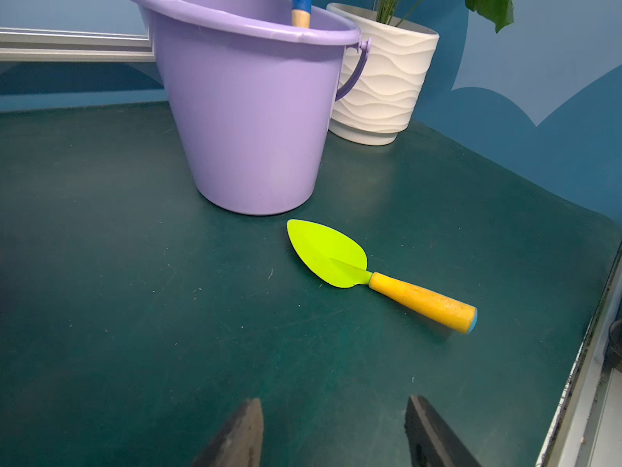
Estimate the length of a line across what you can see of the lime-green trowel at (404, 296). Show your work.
True size ~ 19.0 cm
Endpoints: (288, 232), (468, 332)
Size in the image = sqrt((468 - 288)**2 + (332 - 232)**2) = 206 px
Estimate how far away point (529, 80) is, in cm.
50.0
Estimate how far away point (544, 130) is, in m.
0.51
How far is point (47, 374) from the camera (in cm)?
17.1
